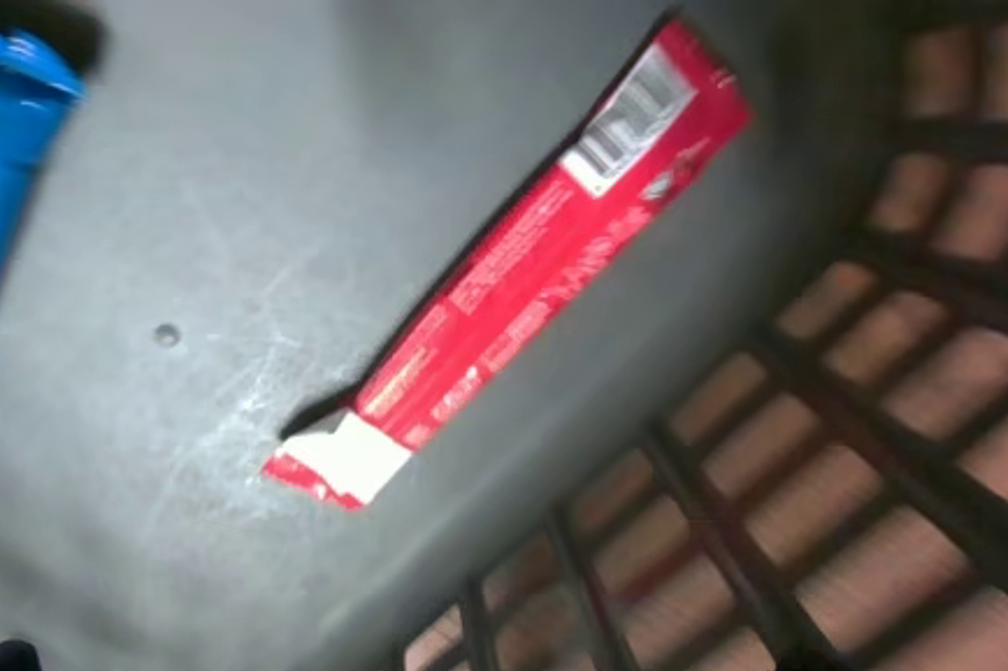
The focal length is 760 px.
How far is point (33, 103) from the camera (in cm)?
17.4
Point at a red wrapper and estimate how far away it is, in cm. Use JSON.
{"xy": [667, 117], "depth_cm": 17.9}
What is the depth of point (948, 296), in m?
0.15
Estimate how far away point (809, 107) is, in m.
0.18
